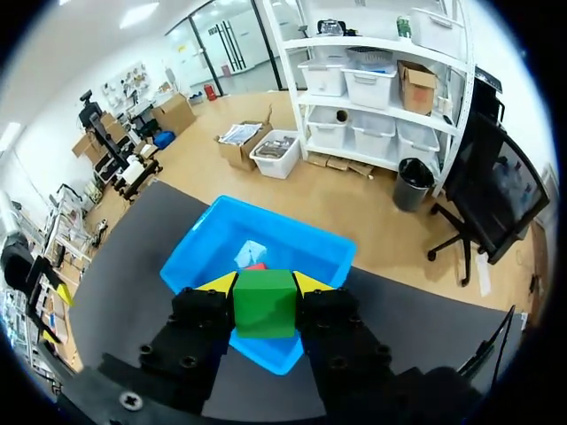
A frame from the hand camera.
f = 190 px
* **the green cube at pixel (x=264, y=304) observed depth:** 90 mm
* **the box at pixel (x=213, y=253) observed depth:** 314 mm
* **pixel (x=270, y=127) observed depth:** 1578 mm
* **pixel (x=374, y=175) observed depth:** 1236 mm
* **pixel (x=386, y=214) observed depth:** 1029 mm
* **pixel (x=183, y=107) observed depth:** 2605 mm
